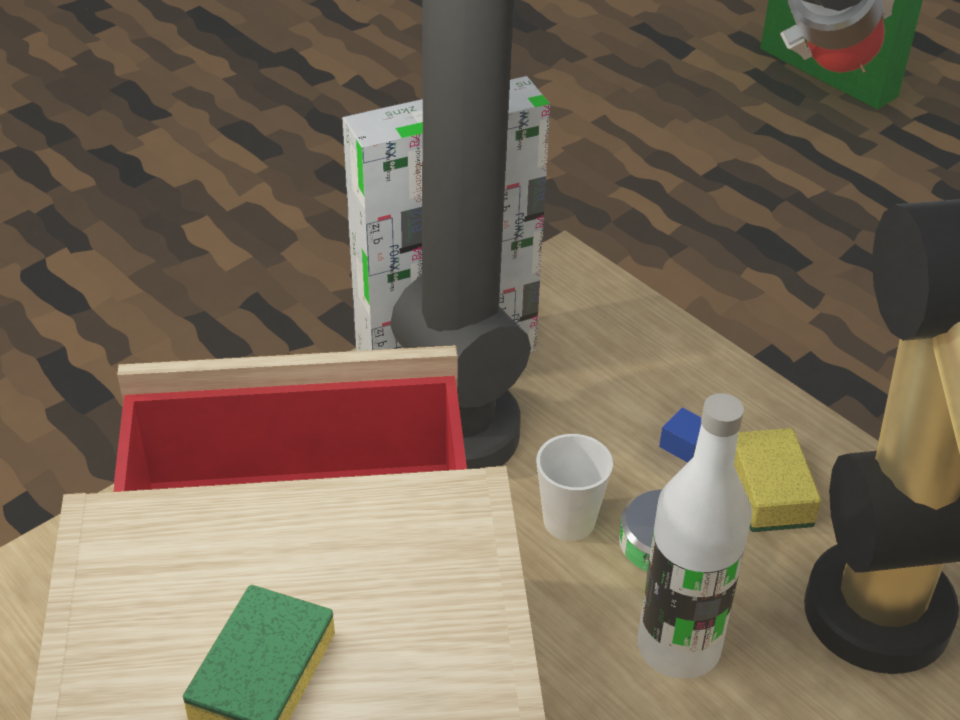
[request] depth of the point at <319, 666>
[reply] approximately 0.91 m
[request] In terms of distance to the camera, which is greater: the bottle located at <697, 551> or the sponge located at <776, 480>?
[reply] the sponge
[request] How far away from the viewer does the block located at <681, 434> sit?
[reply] approximately 1.43 m
